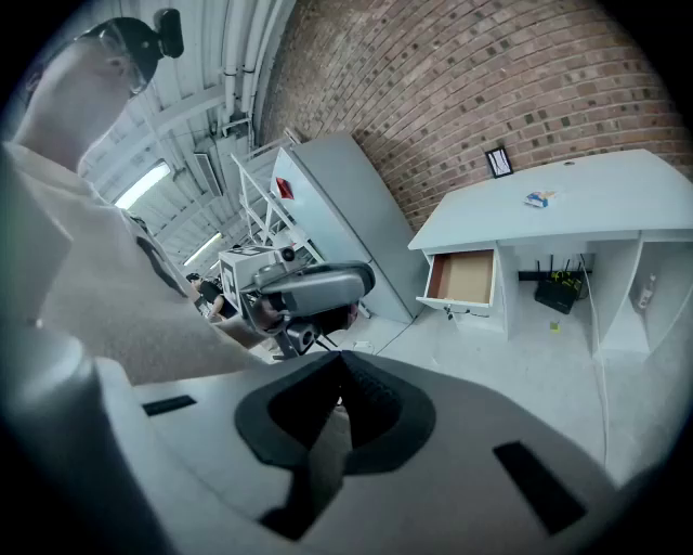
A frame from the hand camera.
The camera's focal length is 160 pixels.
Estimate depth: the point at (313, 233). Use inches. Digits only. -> 49.2
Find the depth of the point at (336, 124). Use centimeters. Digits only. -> 103.3
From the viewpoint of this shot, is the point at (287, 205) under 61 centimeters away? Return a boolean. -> False
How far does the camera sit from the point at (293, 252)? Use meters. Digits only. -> 0.210
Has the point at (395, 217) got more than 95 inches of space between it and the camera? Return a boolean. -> False
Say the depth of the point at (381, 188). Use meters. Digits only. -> 1.110
